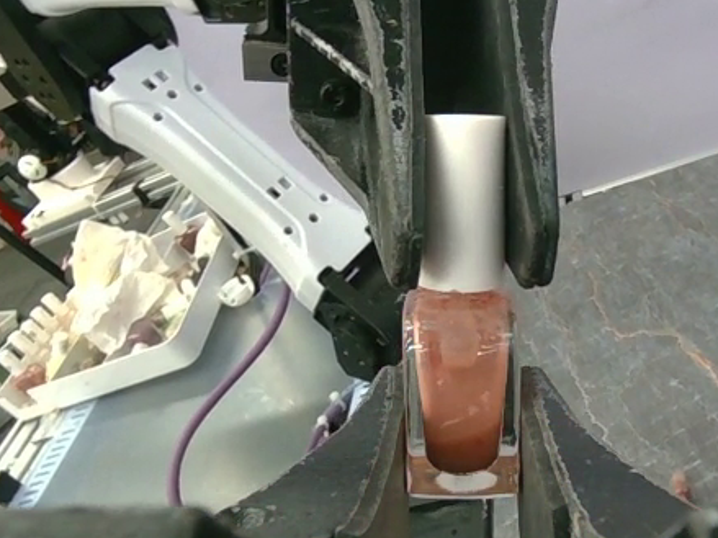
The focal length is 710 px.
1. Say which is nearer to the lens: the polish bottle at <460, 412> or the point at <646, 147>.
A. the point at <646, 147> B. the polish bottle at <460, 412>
B. the polish bottle at <460, 412>
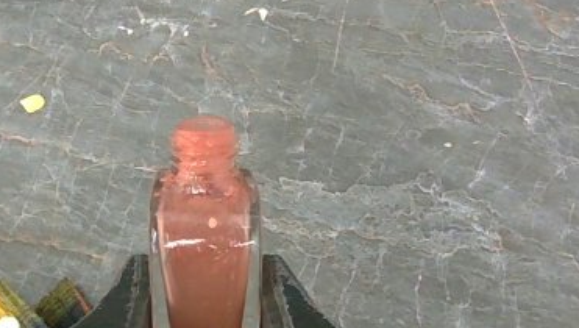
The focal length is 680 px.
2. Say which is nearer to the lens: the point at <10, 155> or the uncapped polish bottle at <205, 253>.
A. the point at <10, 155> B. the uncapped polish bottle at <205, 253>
B. the uncapped polish bottle at <205, 253>
